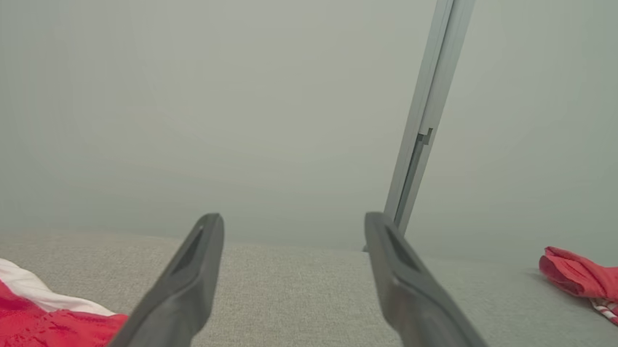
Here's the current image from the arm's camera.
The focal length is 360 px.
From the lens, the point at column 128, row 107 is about 0.63 meters away.
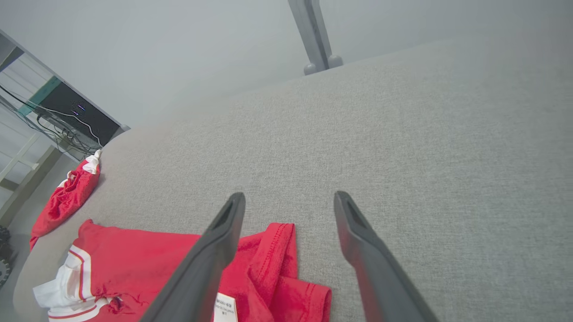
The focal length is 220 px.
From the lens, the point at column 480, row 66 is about 0.25 meters away.
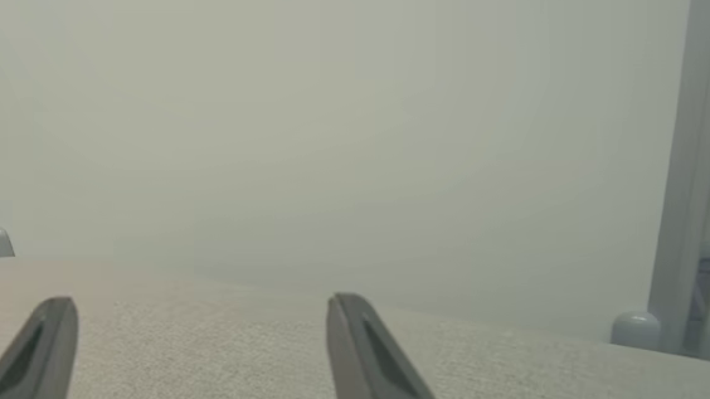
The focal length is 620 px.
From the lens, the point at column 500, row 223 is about 0.65 meters away.
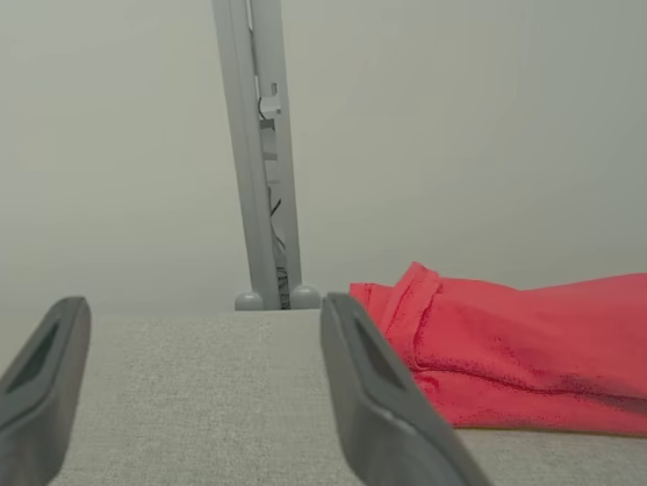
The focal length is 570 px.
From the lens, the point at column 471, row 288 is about 0.39 meters away.
